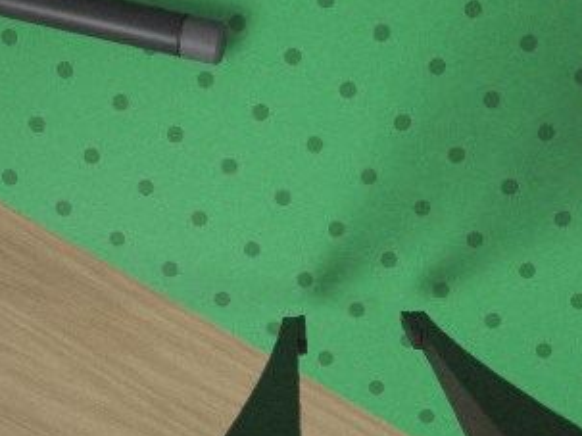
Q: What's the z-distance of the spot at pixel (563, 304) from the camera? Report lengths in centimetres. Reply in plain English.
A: The spot at pixel (563, 304) has a depth from the camera of 17.2 centimetres.
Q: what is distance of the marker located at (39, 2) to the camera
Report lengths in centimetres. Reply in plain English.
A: The camera sees the marker located at (39, 2) at a depth of 14.4 centimetres.
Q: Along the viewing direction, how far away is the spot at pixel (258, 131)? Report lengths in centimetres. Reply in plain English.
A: In this image, the depth of the spot at pixel (258, 131) is roughly 16.3 centimetres.
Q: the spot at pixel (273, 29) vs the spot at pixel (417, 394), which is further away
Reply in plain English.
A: Checking the spot at pixel (273, 29) against the spot at pixel (417, 394), the farther from the camera turns out to be the spot at pixel (417, 394).
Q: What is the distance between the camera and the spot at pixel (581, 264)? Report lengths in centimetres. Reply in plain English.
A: From the viewpoint of this photo, the spot at pixel (581, 264) is 16.9 centimetres away.
